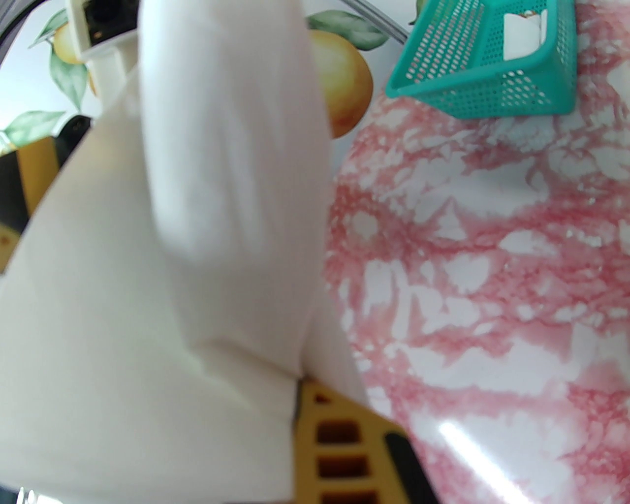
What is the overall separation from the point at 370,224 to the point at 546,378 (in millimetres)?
356

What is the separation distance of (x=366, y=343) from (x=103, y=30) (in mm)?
392

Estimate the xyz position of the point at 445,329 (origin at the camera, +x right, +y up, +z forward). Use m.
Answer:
(0.144, -0.088, 0.283)

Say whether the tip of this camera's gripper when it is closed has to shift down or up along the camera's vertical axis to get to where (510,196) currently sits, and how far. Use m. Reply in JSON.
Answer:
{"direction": "up", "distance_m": 0.090}

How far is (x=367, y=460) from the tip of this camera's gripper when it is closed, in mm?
39

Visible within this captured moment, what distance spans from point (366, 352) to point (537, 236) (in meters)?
0.236

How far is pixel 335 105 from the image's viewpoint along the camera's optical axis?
735mm

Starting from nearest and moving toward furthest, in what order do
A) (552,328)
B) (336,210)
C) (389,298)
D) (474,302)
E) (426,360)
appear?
1. (552,328)
2. (474,302)
3. (426,360)
4. (389,298)
5. (336,210)

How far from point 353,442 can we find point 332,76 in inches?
30.93

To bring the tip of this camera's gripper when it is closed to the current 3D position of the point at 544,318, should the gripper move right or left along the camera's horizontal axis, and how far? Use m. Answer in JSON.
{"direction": "right", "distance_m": 0.191}

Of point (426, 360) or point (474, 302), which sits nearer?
point (474, 302)

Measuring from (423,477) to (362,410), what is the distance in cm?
2.8

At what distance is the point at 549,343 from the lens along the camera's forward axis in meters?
0.177

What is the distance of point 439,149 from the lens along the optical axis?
40.6cm

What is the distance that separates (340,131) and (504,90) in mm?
531

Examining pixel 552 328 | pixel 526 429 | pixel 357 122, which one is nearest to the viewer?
pixel 526 429

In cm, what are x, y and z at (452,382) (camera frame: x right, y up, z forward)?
(13.9, -12.9, 24.5)

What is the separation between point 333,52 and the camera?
69.9 centimetres

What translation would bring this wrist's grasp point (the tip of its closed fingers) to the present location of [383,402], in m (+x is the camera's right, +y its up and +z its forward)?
(0.090, -0.126, 0.216)

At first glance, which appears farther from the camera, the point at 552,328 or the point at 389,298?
the point at 389,298

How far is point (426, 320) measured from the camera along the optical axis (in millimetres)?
310

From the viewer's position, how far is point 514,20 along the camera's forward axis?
27.2 centimetres

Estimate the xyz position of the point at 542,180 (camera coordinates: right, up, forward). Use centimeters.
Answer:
(23.2, 5.3, 23.6)

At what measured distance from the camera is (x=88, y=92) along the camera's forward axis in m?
0.569

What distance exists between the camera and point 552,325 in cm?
18.1

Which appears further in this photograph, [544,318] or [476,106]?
[476,106]

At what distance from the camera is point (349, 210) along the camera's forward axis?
22.42 inches
